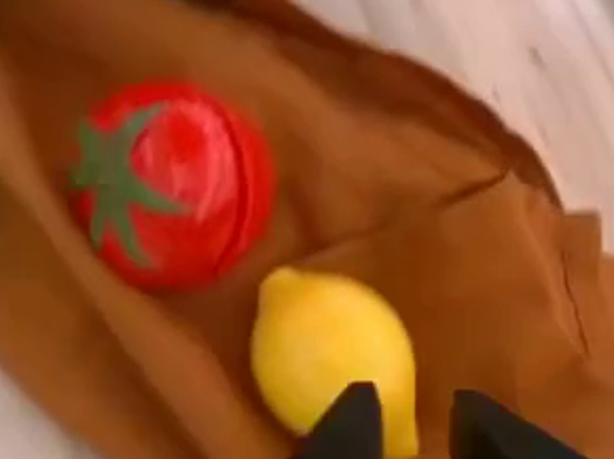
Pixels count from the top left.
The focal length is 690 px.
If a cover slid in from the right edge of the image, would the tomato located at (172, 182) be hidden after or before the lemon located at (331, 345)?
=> after
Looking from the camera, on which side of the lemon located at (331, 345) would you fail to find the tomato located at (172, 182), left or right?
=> right
